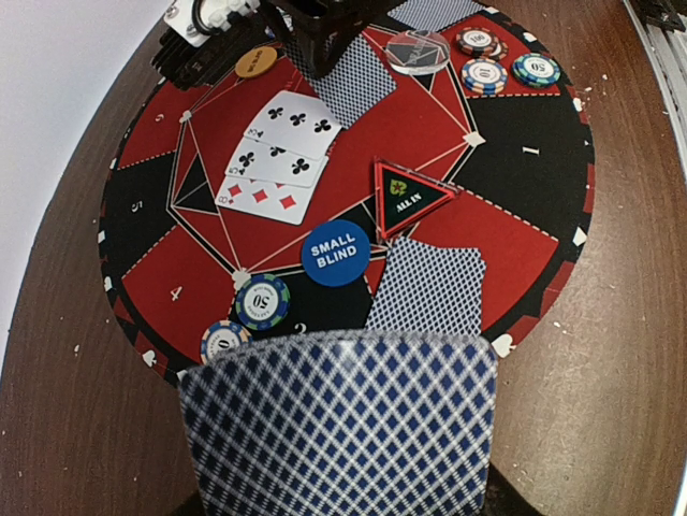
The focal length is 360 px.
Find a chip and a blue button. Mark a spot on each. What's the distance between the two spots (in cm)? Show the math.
Chip: pixel (263, 300), depth ≈ 24.4 cm
Blue button: pixel (337, 252), depth ≈ 24.6 cm
Offset in the image plane ≈ 6.1 cm
Depth offset = 24.6 - 24.4 = 0.2 cm
Straight-line distance = √(offset in the image plane² + depth offset²) = √(6.1² + 0.2²) = 6.1 cm
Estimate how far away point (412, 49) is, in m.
0.291
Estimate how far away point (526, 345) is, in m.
0.207
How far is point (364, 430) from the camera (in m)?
0.061
